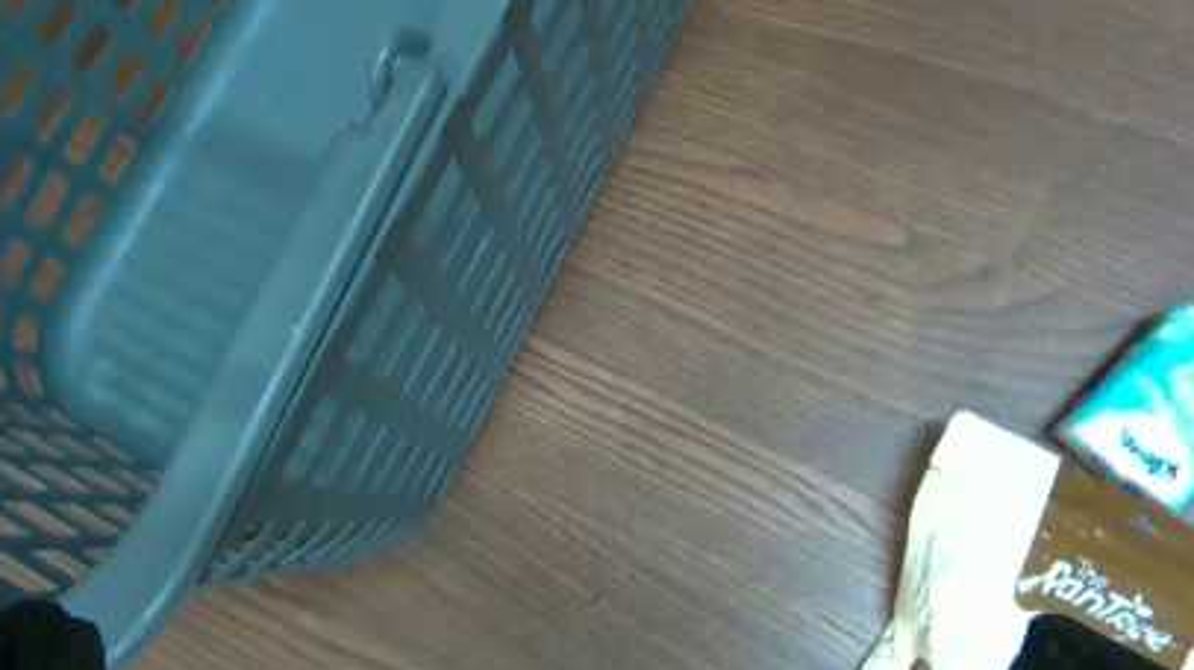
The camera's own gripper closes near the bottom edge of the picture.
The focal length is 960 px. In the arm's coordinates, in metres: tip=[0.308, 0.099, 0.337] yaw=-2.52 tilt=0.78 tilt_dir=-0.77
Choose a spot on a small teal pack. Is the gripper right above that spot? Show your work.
Small teal pack: at (1192, 392)
Going straight down, the gripper lands at: (671, 632)
Gap right in the image ≈ 0.210 m
Gap up in the image ≈ 0.093 m
Image right, in the arm's axes = (cos(yaw), sin(yaw)) = (cos(-2.52), sin(-2.52)) = (-0.813, -0.582)
Image up, in the arm's axes = (-sin(yaw), cos(yaw)) = (0.582, -0.813)
Move = gap right × image right + gap up × image up = 0.210 × (-0.813, -0.582) + 0.093 × (0.582, -0.813) = (-0.117, -0.198) m
New position = tip + move = (0.308, 0.099) + (-0.117, -0.198) = (0.191, -0.099) m
Length of the move = √((-0.117)² + (-0.198)²) = 0.230 m
Lined up (within 0.02 m)? 0.230 ≥ 0.02, so no
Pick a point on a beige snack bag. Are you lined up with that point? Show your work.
Beige snack bag: at (1033, 542)
Going straight down, the gripper lands at: (671, 632)
Gap right in the image ≈ 0.139 m
Gap up in the image ≈ 0.034 m
Image right, in the arm's axes = (cos(yaw), sin(yaw)) = (cos(-2.52), sin(-2.52)) = (-0.813, -0.582)
Image up, in the arm's axes = (-sin(yaw), cos(yaw)) = (0.582, -0.813)
Move = gap right × image right + gap up × image up = 0.139 × (-0.813, -0.582) + 0.034 × (0.582, -0.813) = (-0.093, -0.109) m
New position = tip + move = (0.308, 0.099) + (-0.093, -0.109) = (0.215, -0.010) m
Length of the move = √((-0.093)² + (-0.109)²) = 0.143 m
Lined up (within 0.02 m)? 0.143 ≥ 0.02, so no
